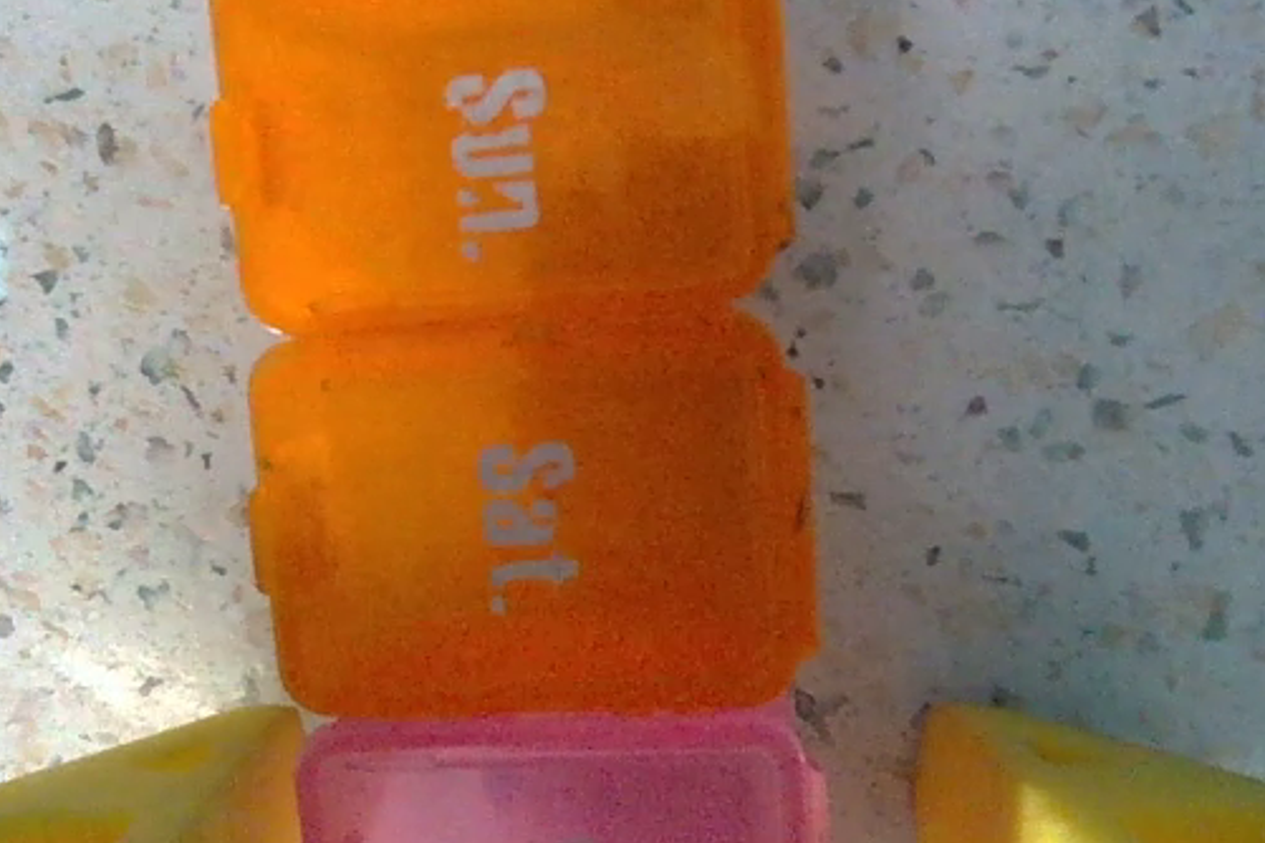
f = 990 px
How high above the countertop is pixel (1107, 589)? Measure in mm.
0 mm
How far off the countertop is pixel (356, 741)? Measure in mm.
23 mm
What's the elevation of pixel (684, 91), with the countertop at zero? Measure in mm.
23 mm
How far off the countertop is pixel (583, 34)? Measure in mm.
23 mm
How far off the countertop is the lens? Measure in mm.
92 mm
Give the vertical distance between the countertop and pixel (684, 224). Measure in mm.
23 mm
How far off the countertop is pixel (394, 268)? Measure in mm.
23 mm
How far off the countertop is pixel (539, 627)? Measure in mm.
23 mm
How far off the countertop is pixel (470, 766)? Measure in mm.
24 mm
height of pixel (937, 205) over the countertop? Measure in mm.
0 mm
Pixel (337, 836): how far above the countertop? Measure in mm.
23 mm
